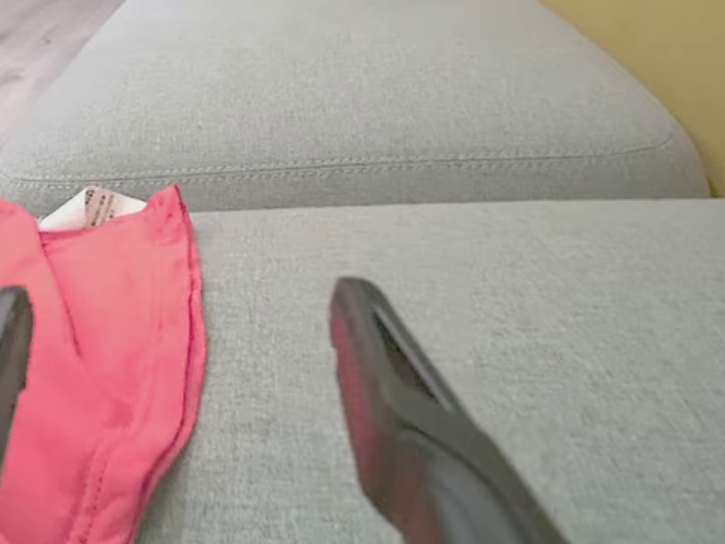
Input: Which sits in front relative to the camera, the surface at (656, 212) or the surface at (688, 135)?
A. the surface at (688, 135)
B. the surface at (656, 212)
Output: B
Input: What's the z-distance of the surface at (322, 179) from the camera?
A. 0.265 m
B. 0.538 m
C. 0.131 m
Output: B
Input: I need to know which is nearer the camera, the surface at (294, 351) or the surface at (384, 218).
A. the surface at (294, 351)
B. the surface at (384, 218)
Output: A
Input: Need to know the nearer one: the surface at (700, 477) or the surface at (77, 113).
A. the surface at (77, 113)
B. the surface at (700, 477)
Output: B
